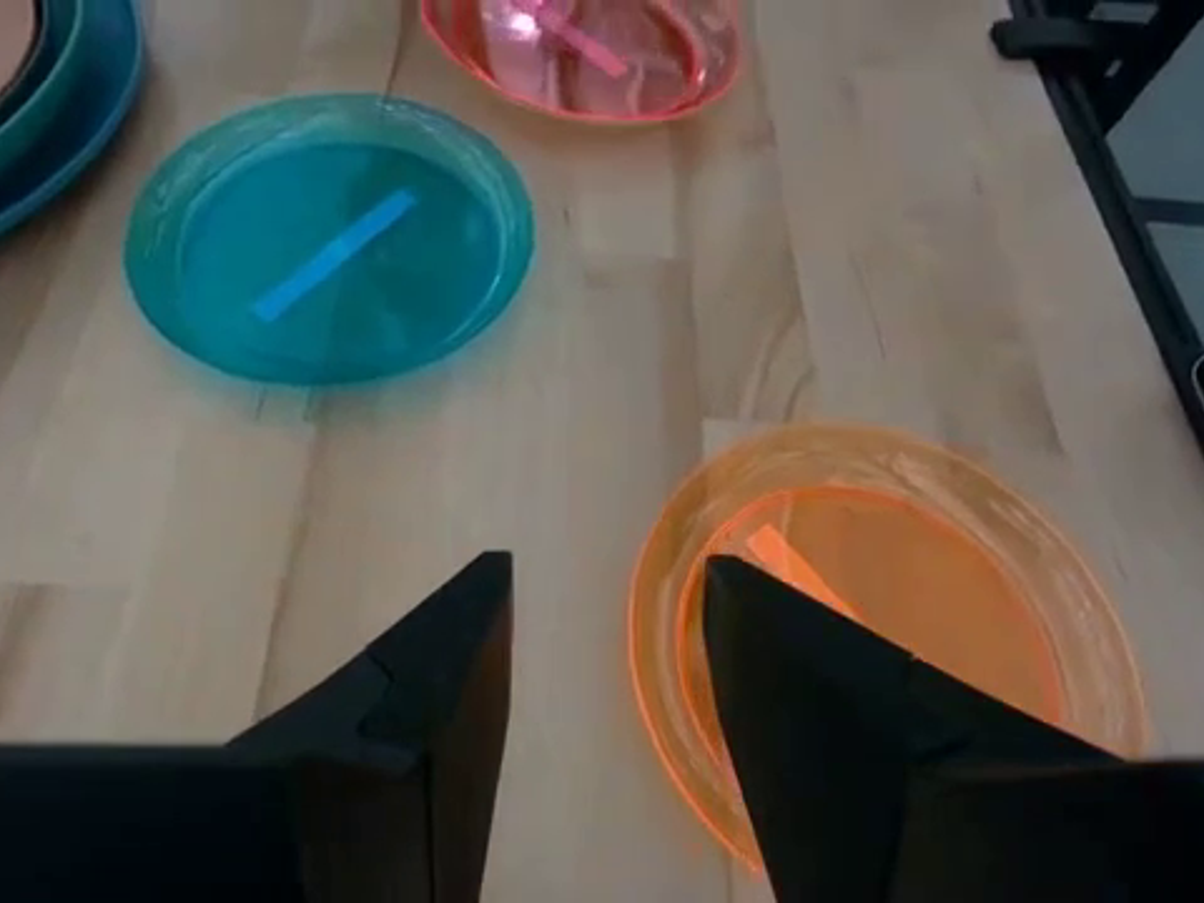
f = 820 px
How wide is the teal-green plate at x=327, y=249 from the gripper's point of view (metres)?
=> 0.157 m
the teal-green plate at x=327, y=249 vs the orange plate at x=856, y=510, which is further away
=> The teal-green plate
